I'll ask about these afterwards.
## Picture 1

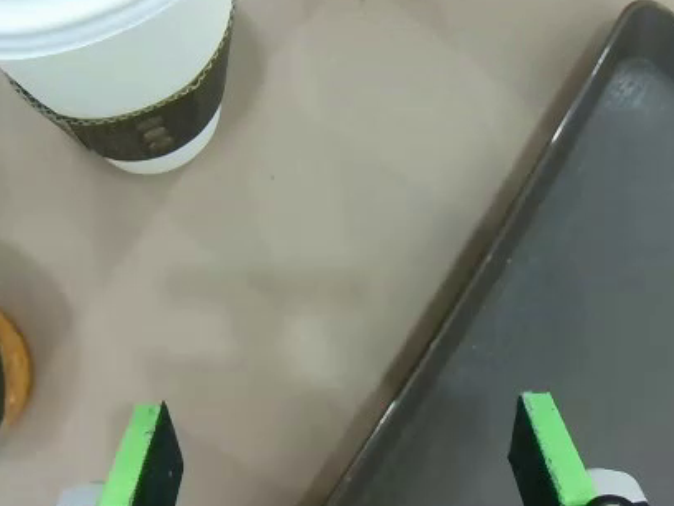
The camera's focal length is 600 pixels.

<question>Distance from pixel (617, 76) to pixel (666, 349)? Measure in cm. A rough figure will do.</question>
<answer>14 centimeters</answer>
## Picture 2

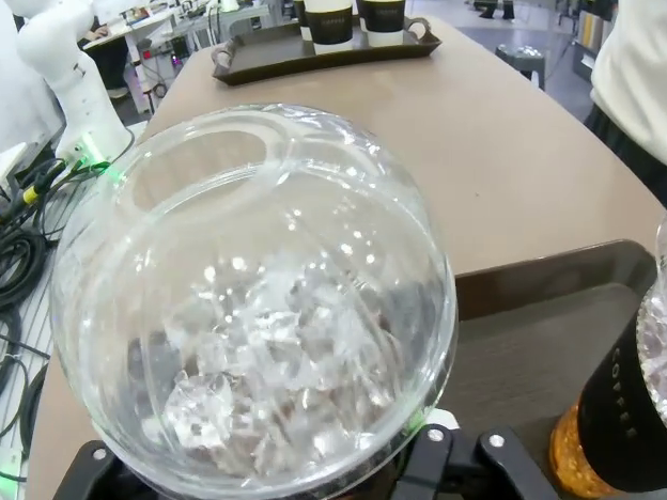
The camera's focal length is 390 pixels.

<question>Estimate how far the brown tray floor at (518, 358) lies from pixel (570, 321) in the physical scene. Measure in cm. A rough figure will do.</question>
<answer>5 centimeters</answer>
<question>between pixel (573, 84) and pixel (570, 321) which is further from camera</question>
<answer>pixel (573, 84)</answer>
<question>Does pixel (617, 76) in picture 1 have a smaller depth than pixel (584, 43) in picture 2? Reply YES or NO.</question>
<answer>YES</answer>
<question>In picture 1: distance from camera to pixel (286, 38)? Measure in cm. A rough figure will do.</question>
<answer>26 centimeters</answer>
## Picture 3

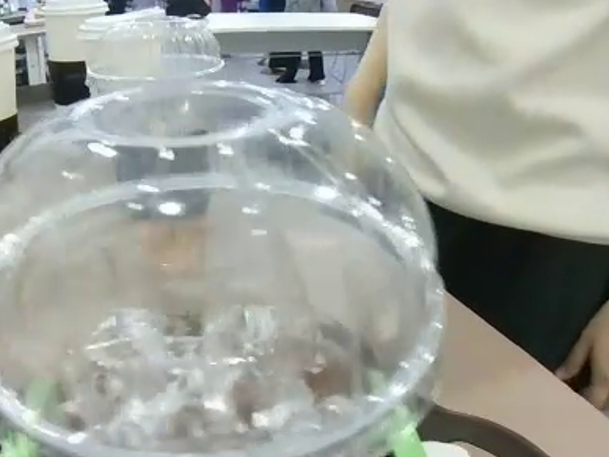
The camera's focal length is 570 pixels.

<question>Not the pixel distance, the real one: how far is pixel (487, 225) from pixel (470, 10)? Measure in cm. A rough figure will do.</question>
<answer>19 centimeters</answer>
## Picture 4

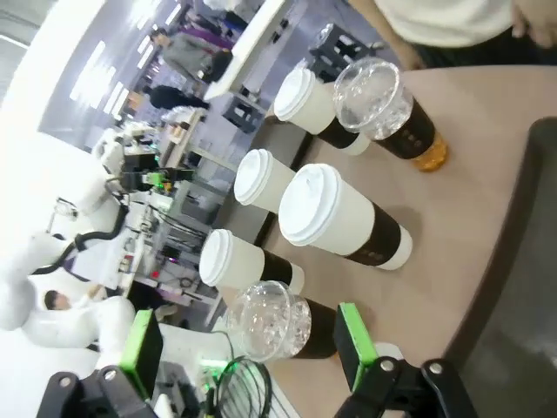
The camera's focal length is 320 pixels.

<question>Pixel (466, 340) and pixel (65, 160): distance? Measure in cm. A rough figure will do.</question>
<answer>425 centimeters</answer>
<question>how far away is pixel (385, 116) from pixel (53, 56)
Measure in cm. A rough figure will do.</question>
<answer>473 centimeters</answer>
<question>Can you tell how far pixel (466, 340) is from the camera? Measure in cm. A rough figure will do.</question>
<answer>26 centimeters</answer>
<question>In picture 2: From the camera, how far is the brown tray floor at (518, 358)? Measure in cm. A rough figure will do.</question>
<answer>21 centimeters</answer>
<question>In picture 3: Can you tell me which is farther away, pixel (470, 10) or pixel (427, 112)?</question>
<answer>pixel (427, 112)</answer>
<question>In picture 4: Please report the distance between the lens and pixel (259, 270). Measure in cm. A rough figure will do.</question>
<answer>48 centimeters</answer>
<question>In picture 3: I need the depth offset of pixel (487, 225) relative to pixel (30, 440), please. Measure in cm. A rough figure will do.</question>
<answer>42 centimeters</answer>
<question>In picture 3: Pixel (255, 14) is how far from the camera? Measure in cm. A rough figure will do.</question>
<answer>233 centimeters</answer>
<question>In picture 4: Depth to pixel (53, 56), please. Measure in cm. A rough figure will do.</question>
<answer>310 centimeters</answer>
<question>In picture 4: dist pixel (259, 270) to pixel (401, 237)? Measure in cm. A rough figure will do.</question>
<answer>22 centimeters</answer>
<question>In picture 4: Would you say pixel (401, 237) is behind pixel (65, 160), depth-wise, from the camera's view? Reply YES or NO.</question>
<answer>NO</answer>
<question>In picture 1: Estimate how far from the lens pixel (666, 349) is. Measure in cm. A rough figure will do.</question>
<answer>27 centimeters</answer>
